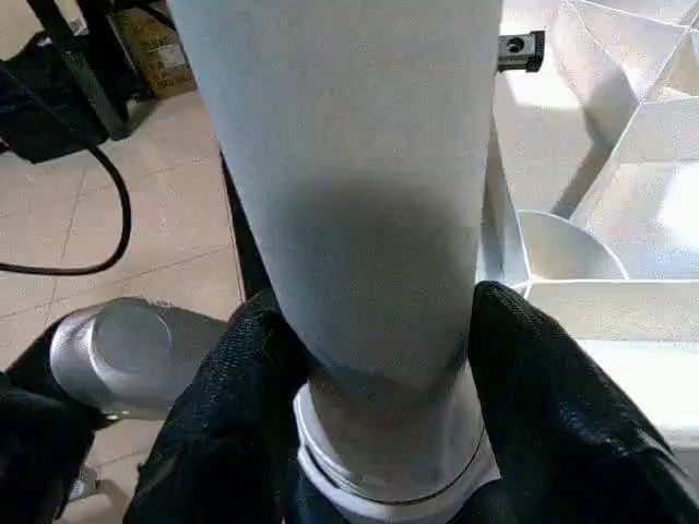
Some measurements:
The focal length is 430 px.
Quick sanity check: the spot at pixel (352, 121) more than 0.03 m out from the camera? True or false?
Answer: true
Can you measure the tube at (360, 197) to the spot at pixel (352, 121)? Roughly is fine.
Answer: I get 0.01 m.
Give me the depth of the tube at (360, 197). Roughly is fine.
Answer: Depth: 0.06 m.
